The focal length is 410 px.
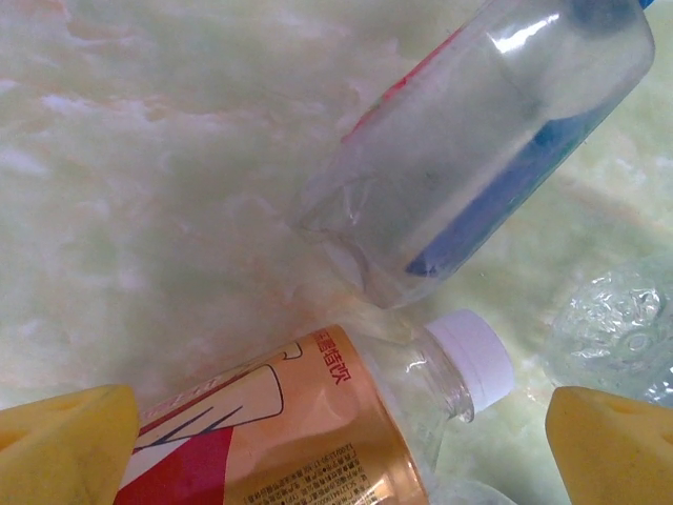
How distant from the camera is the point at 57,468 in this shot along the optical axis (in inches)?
2.72

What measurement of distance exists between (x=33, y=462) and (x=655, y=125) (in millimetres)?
243

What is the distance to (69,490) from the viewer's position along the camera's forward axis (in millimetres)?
73

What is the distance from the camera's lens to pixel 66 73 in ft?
0.47

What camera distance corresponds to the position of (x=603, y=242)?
0.18 metres

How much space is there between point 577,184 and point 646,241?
0.04 meters

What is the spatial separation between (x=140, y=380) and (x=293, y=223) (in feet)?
0.25

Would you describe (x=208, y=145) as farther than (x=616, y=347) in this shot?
No

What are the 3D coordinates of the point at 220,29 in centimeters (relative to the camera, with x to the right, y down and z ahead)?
(-4.4, -8.3, 15.4)

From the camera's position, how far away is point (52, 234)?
0.14 m

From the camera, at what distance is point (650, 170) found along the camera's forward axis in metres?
0.18

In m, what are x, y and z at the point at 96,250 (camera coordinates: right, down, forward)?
(-0.083, 0.000, 0.142)

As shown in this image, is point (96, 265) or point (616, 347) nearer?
point (96, 265)

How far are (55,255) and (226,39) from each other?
0.323 feet

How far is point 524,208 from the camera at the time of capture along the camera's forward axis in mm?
170

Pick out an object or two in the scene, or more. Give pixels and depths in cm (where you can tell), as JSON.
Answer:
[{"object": "orange bottle", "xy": [315, 421]}, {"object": "clear bottle", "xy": [473, 147]}, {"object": "crumpled bottle", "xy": [620, 337], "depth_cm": 17.4}]

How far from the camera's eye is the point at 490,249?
0.17 metres
